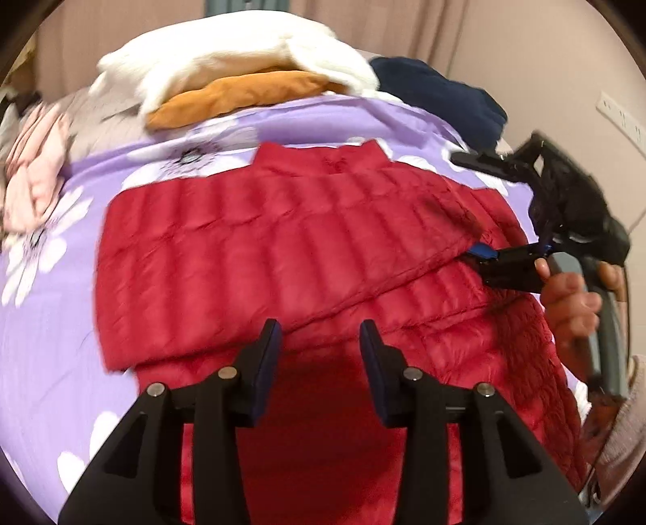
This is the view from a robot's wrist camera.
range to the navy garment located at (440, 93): 386 millimetres
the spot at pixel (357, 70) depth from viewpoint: 380 millimetres
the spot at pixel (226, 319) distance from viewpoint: 148 millimetres
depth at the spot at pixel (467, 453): 51 millimetres
